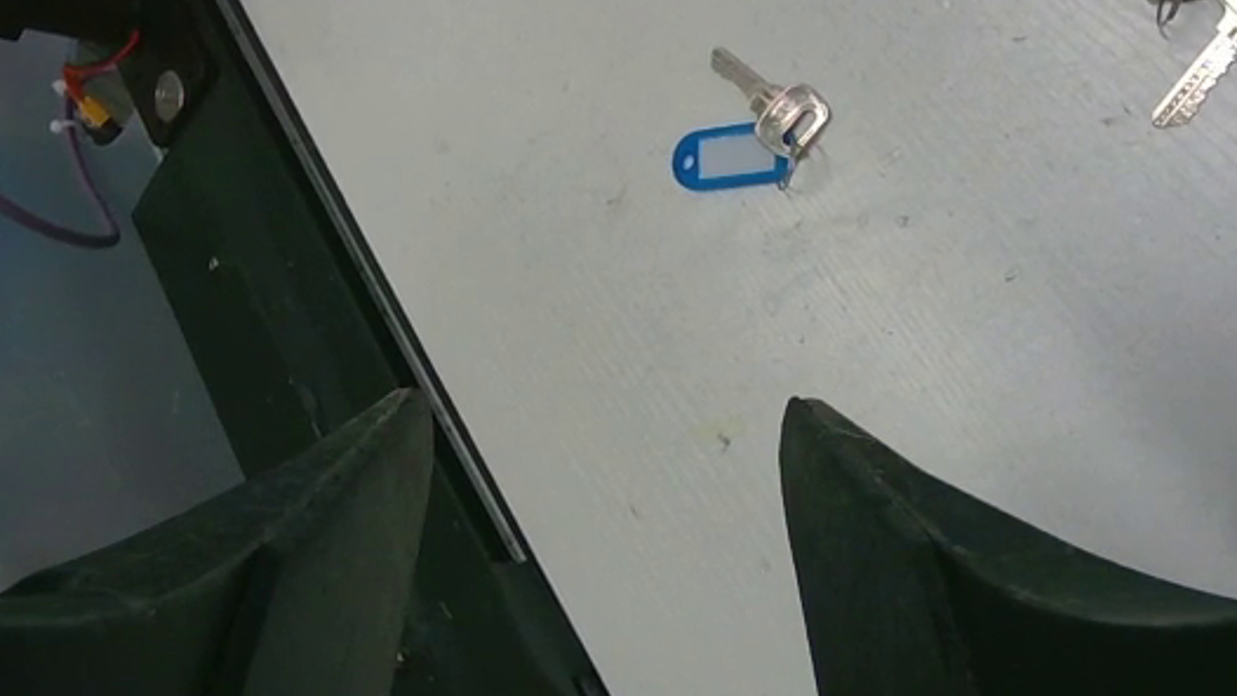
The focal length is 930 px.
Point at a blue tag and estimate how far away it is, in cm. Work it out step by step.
Position in the image: (713, 158)
Edge pixels: (726, 125), (733, 185)
Size in pixels = √((733 − 726)² + (185 − 125)²) = 60 px
Physical size ≈ 2.2 cm
Depth = focal length × physical size / size in pixels = 930 × 2.2 / 60 = 34.1 cm
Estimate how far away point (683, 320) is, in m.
0.347
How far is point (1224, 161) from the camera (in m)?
0.248
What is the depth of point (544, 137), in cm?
38.5
